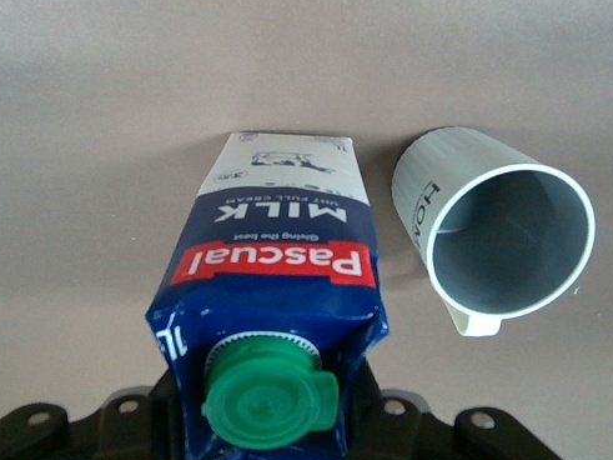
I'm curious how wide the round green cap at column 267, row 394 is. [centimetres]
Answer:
About 3.3 centimetres across.
